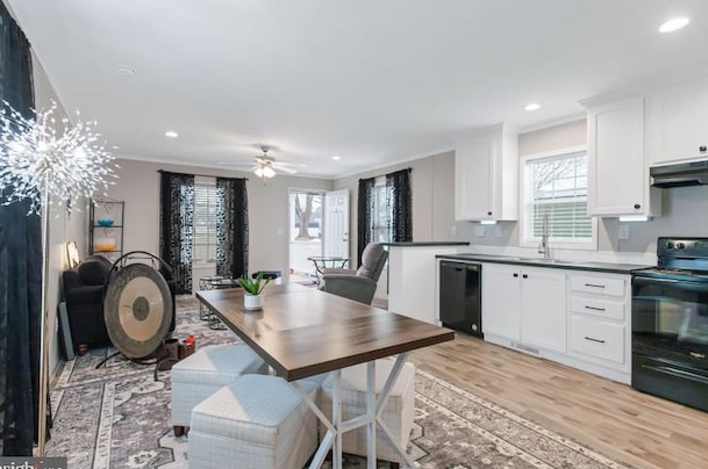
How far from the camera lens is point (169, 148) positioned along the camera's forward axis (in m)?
5.46

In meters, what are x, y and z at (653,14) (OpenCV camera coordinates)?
(1.72, -1.26, 2.04)

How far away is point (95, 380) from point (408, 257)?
126 inches

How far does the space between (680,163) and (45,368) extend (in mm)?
4234

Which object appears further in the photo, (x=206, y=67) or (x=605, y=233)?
(x=605, y=233)

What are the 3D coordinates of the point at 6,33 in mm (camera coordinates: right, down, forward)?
(-1677, -974, 1762)

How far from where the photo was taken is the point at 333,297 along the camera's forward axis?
2.50 meters

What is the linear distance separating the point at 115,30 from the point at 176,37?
1.16ft

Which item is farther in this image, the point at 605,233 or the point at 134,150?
the point at 134,150

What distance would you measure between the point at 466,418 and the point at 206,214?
575 centimetres

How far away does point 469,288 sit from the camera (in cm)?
409

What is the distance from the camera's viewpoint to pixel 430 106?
3606 mm

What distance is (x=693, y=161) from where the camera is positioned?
270cm

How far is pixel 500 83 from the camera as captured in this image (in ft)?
9.89

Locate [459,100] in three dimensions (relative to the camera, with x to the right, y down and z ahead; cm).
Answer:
(102, -129, 343)

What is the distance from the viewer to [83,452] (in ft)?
6.45

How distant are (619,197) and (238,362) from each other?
3.38 metres

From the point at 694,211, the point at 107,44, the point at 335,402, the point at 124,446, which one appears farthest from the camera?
the point at 694,211

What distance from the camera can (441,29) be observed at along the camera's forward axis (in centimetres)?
224

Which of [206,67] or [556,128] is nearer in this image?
[206,67]

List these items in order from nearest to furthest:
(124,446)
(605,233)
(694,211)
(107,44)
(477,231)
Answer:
(124,446)
(107,44)
(694,211)
(605,233)
(477,231)

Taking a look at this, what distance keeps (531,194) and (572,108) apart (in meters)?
1.04

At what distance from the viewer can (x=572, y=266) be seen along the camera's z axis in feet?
10.4
